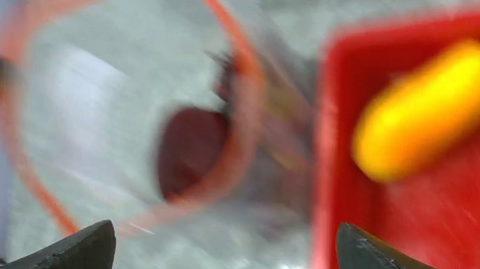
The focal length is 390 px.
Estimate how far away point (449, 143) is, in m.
0.287
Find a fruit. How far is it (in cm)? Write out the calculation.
Pixel: (436, 106)
Opposite edges: (402, 79), (451, 144)
Span in the image = √((451 - 402)² + (144 - 79)²) = 81 px
Physical span ≈ 6.0 cm
Distance from the camera = focal length · physical span / span in the image = 390 · 6.0 / 81 = 28.9 cm
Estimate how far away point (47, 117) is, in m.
0.652
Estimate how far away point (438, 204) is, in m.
0.317
